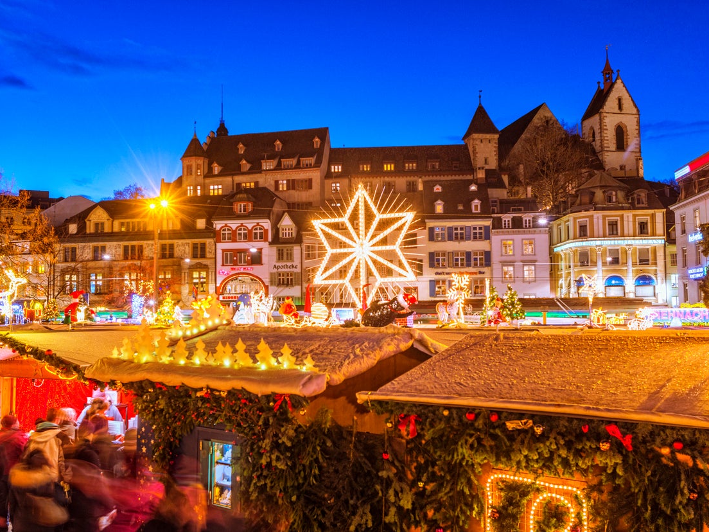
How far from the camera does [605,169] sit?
245 ft

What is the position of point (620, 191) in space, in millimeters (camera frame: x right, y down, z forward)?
(21645, -6084, 49941)

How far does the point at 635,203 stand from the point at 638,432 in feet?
165

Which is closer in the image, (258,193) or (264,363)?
(264,363)

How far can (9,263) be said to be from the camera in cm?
2535

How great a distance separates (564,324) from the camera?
1126 inches

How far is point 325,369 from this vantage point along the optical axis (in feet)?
21.5

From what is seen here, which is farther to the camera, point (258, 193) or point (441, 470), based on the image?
point (258, 193)

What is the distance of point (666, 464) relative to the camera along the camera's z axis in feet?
15.3

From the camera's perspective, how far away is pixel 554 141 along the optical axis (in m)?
72.1

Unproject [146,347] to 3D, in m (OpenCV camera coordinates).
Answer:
(-2.78, 1.09, 8.28)

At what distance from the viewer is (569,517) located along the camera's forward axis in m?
5.30

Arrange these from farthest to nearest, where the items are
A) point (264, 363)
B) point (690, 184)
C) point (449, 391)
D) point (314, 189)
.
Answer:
point (314, 189), point (690, 184), point (264, 363), point (449, 391)

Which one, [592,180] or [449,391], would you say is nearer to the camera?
[449,391]

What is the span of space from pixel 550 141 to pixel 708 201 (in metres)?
34.4

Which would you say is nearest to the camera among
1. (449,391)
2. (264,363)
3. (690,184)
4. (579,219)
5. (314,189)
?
(449,391)

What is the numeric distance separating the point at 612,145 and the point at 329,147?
35972 mm

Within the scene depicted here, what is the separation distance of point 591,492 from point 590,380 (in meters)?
0.94

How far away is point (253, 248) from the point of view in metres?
53.0

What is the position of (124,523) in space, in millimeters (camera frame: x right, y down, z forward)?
(-3282, 3678, 8867)

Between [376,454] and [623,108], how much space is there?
8211 centimetres

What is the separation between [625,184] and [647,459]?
58423mm

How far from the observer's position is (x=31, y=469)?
23.2 feet
